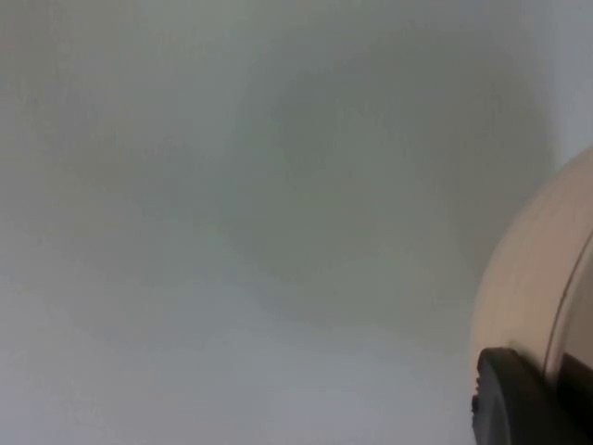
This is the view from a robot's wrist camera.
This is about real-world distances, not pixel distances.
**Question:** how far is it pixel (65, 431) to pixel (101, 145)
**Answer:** 10.8 centimetres.

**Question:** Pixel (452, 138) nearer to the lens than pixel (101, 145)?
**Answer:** No.

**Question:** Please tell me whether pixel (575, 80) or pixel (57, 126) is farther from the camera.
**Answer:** Pixel (575, 80).

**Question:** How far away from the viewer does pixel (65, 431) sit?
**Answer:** 21.5 centimetres.

